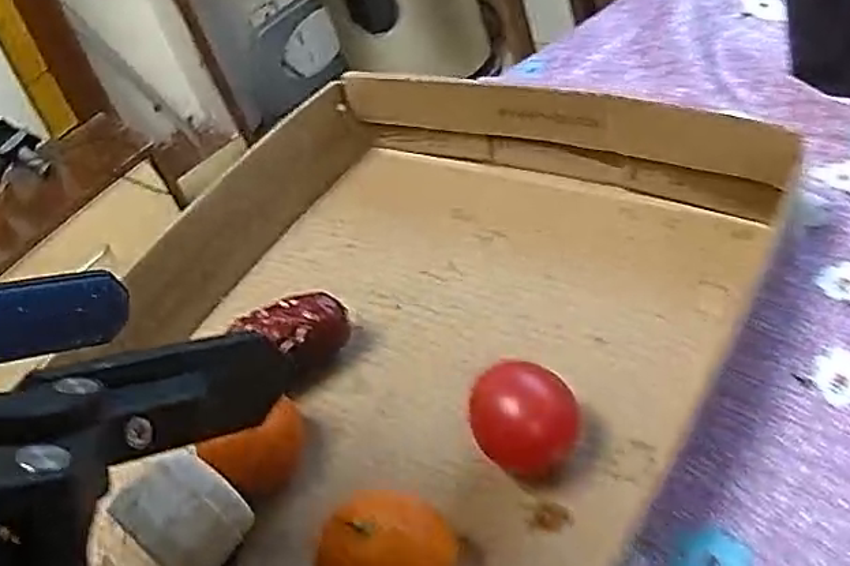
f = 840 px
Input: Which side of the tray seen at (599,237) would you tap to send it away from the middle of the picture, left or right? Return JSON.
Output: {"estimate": "left"}
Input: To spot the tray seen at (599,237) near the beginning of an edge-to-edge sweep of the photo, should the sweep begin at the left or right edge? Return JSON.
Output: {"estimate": "right"}
